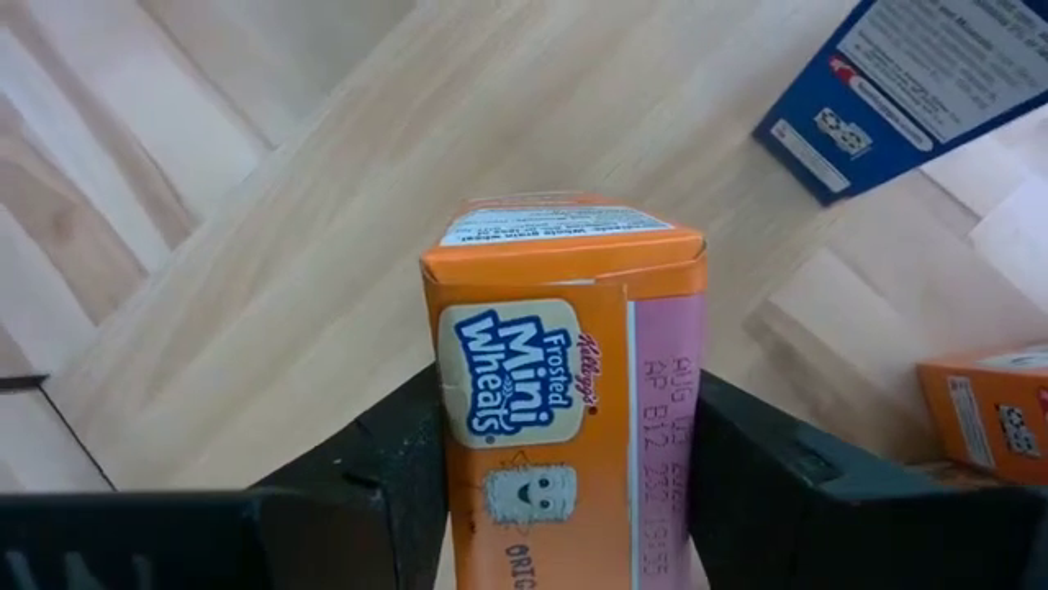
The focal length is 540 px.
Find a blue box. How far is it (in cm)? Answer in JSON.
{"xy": [926, 72], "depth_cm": 12.3}
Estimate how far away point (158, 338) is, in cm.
24.7
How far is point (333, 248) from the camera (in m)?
0.239
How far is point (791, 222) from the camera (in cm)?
21.0
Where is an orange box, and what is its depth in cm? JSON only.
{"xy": [565, 276], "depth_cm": 7.8}
